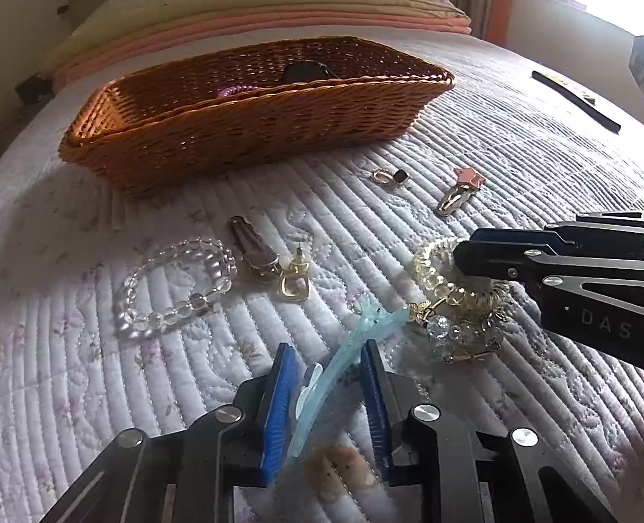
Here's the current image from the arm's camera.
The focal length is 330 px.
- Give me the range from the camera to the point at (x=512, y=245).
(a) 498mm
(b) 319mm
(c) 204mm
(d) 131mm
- (d)
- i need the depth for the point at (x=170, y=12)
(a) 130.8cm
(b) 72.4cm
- (b)
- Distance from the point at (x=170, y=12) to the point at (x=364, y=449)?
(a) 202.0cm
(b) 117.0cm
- (b)
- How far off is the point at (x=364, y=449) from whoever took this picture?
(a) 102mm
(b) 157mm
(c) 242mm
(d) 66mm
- (a)
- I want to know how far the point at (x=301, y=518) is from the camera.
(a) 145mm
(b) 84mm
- (b)
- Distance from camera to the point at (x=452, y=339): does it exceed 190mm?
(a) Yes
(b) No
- (b)
